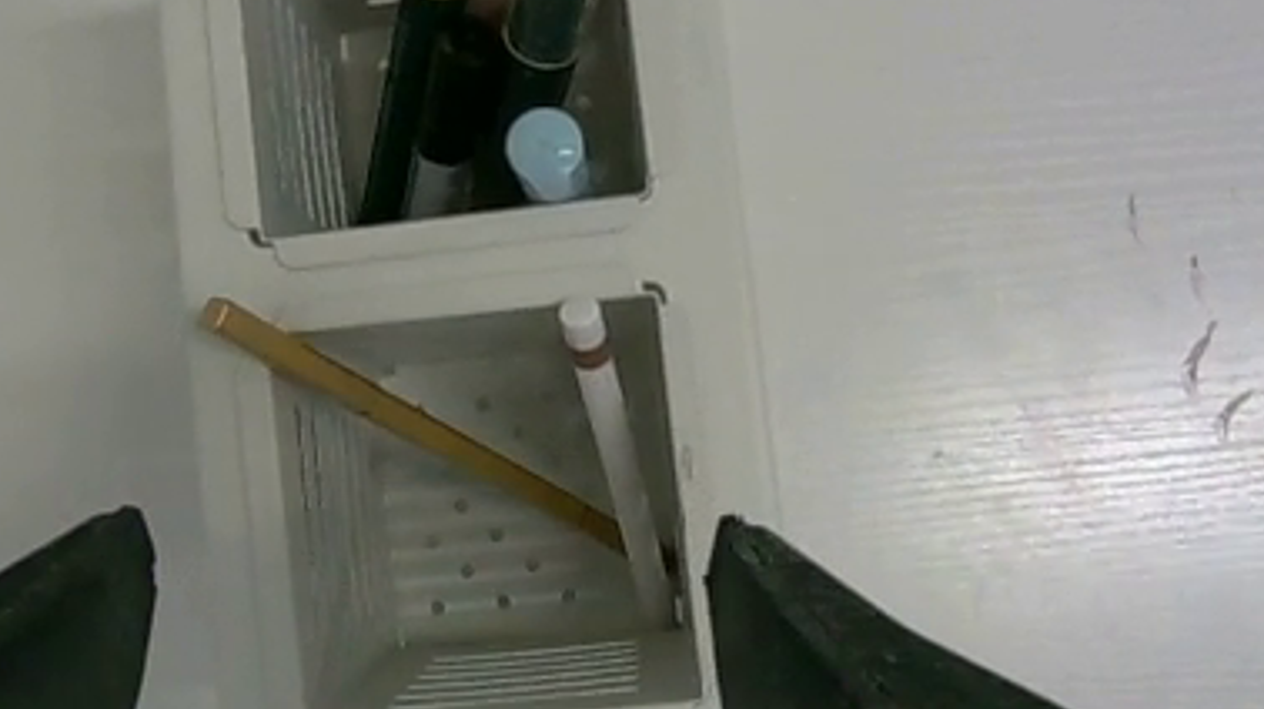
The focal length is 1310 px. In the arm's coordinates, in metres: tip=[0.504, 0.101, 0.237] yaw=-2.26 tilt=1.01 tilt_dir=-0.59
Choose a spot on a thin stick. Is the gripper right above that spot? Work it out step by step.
Thin stick: at (242, 326)
Where the gripper would land: (572, 542)
Error right in the image ~ -0.049 m
Error up in the image ~ 0.040 m
Image right, in the arm's axes = (cos(yaw), sin(yaw)) = (cos(-2.26), sin(-2.26)) = (-0.636, -0.772)
Image up, in the arm's axes = (-sin(yaw), cos(yaw)) = (0.772, -0.636)
Move = error right * image right + error up * image up = -0.049 * (-0.636, -0.772) + 0.040 * (0.772, -0.636) = (0.062, 0.012) m
Goal = tip + move = (0.504, 0.101) + (0.062, 0.012) = (0.566, 0.113) m
Length of the move = sqrt(0.062**2 + 0.012**2) = 0.063 m
Lined up (within 0.02 m)? 0.063 >= 0.02, so no
